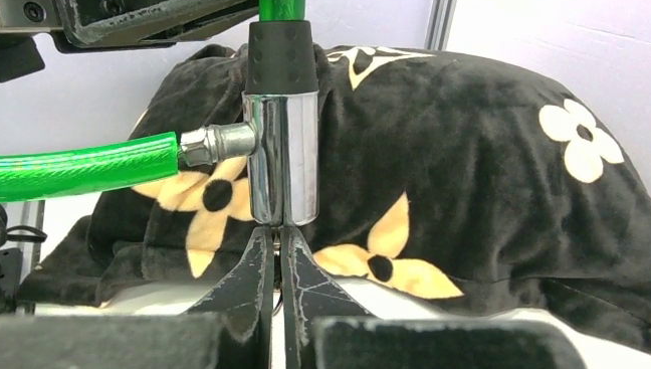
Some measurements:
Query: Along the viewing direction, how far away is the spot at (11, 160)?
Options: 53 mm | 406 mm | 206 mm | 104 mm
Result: 104 mm
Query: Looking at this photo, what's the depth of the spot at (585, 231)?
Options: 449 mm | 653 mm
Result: 449 mm
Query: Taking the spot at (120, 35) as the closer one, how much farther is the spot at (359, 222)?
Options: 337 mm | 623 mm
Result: 337 mm
